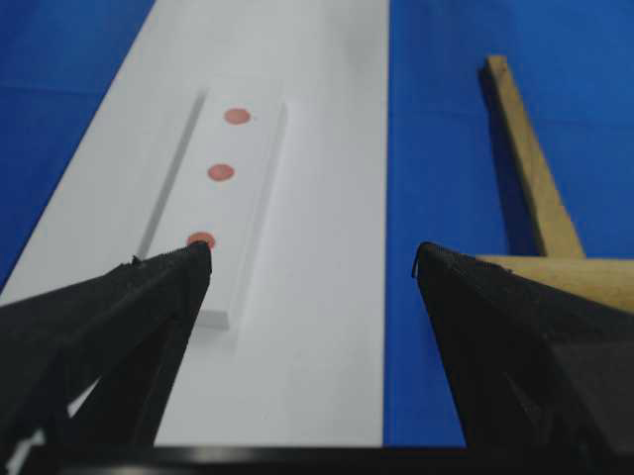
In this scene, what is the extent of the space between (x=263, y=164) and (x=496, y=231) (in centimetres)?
16.0

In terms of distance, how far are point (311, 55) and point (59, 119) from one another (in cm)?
21.1

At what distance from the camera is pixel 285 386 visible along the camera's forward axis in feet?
1.080

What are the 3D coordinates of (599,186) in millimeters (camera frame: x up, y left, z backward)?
(33, -207, -445)

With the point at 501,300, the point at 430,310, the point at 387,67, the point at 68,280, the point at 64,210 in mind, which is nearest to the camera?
the point at 501,300

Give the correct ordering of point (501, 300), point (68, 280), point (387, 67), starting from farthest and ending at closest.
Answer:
point (387, 67)
point (68, 280)
point (501, 300)

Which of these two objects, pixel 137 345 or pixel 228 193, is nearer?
pixel 137 345

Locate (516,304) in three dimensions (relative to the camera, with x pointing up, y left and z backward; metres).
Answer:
(-0.012, -0.037, -0.110)

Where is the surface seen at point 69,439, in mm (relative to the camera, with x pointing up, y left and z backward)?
(-31, 35, -94)

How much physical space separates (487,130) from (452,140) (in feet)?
0.105

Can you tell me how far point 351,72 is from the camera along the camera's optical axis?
0.523 meters

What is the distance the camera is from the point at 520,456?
0.094 m

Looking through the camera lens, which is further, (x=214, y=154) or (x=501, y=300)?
(x=214, y=154)

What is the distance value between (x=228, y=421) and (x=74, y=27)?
41.5 cm

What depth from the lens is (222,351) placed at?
1.124ft

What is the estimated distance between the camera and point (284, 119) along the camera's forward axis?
0.480 meters

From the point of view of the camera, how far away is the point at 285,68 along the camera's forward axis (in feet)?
1.721

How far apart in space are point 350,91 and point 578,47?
0.226 metres

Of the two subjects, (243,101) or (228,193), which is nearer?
(228,193)

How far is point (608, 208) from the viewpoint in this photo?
431 mm

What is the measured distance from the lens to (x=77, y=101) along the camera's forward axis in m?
0.496

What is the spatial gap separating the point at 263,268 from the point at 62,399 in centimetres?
29.2

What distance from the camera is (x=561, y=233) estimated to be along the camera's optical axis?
0.387 metres
